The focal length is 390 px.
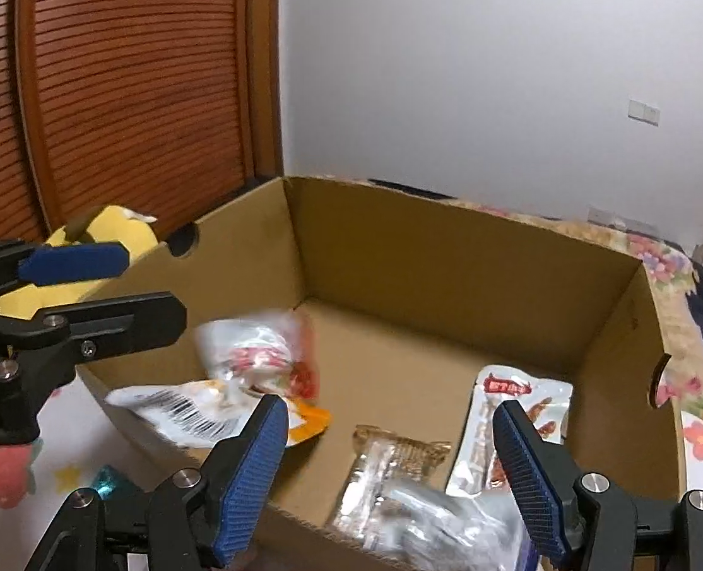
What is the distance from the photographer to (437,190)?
2049 millimetres

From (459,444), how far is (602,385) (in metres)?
0.106

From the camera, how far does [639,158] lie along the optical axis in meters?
1.451

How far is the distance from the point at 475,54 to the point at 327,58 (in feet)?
2.603

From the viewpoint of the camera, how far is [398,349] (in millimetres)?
327

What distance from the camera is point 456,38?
5.108 ft

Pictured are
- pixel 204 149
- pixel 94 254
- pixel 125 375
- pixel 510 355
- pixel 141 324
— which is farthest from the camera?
pixel 204 149

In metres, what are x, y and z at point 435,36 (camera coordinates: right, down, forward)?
(0.379, -1.226, 1.593)

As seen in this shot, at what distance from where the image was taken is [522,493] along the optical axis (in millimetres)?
81

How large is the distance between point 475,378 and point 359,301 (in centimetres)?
12.8

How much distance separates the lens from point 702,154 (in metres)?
1.252

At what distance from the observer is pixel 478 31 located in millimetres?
1493

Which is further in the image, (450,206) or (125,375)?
(450,206)

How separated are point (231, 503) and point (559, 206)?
2.096m

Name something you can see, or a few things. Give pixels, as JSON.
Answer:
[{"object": "silver pouch", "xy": [465, 539]}]

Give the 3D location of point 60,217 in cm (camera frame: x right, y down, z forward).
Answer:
(-62.6, -15.1, 65.2)

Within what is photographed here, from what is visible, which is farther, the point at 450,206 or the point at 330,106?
the point at 330,106

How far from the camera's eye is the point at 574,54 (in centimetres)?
135.1
